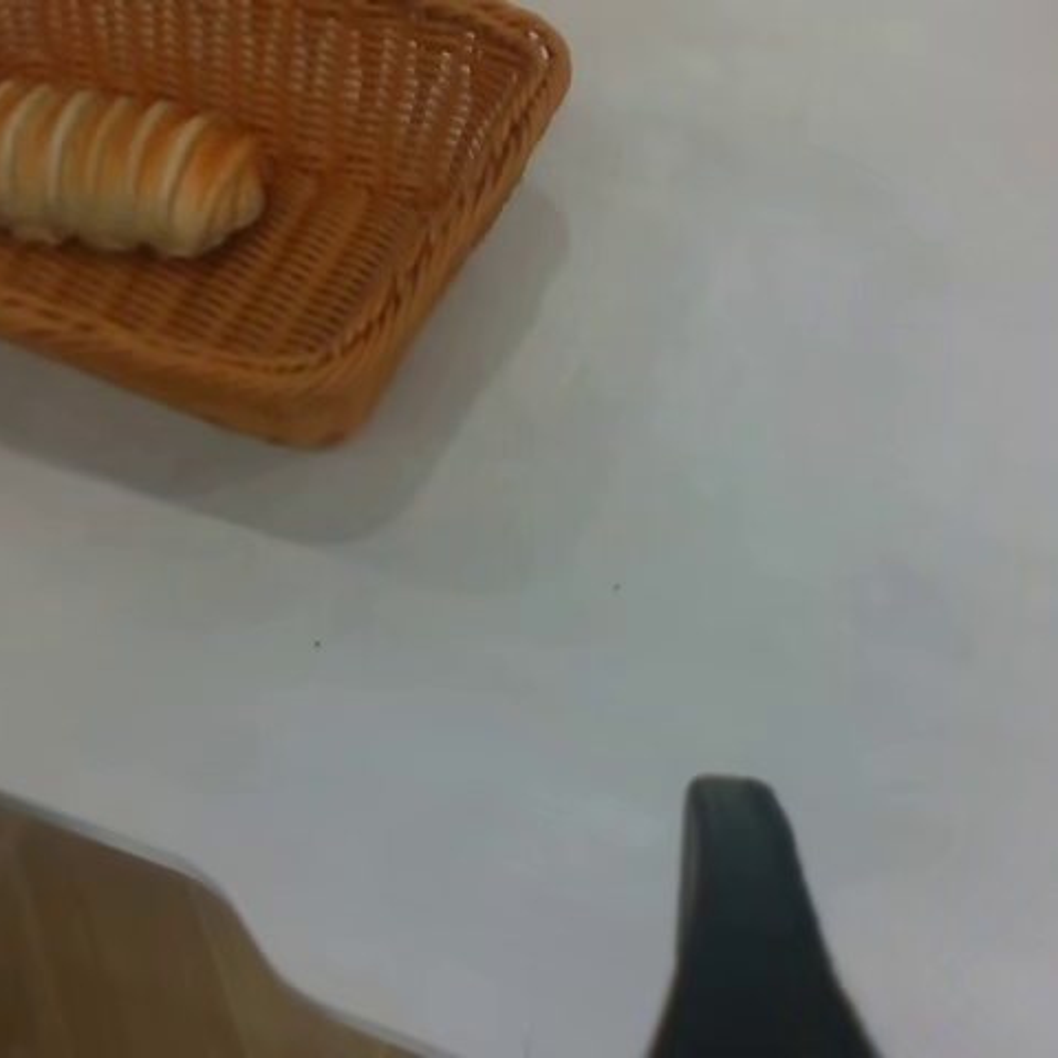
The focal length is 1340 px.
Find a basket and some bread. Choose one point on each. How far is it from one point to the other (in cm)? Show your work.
Basket: at (400, 115), depth ≈ 54.8 cm
Bread: at (47, 164), depth ≈ 51.3 cm
Gap across the image ≈ 13.5 cm
Depth gap = 54.8 - 51.3 = 3.5 cm
Distance = sqrt(gap across the image^2 + depth gap^2) = sqrt(13.5^2 + 3.5^2) = 13.9 cm
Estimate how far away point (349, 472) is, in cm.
50.9
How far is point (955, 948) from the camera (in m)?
0.420
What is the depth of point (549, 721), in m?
0.457
